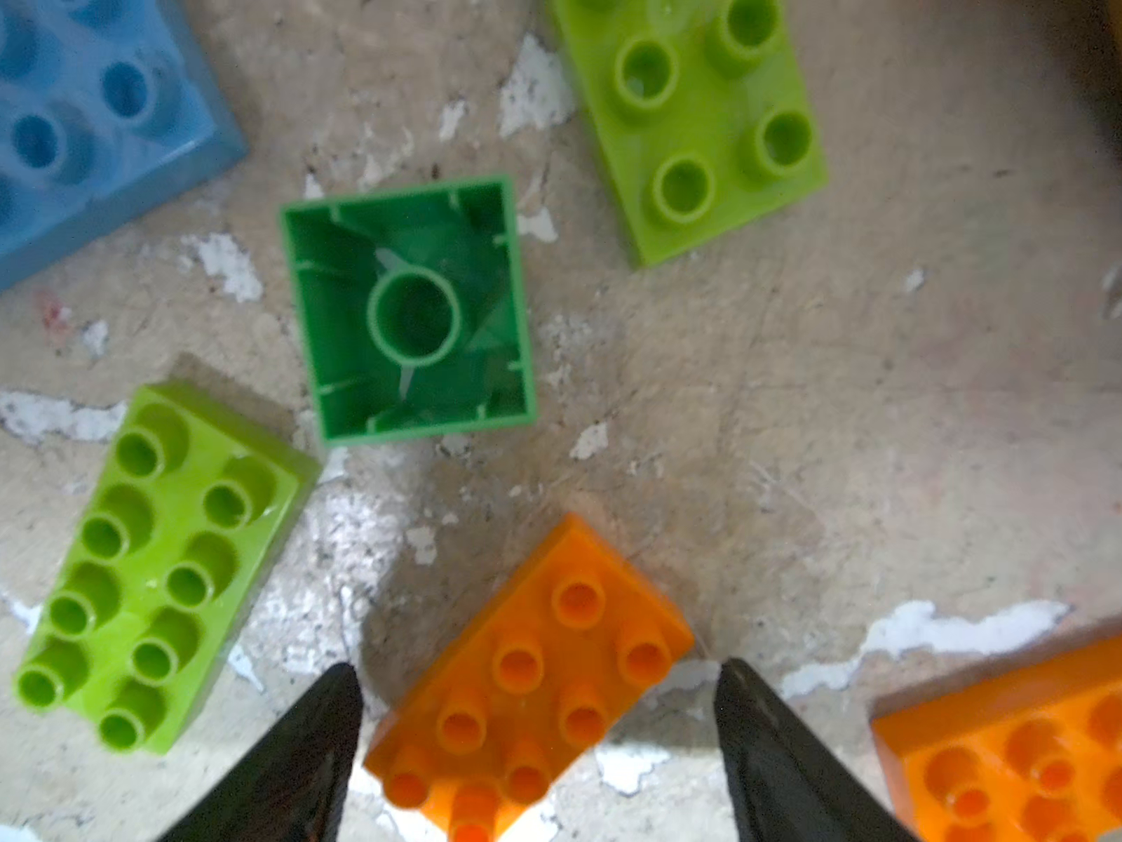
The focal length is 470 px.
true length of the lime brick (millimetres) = 64
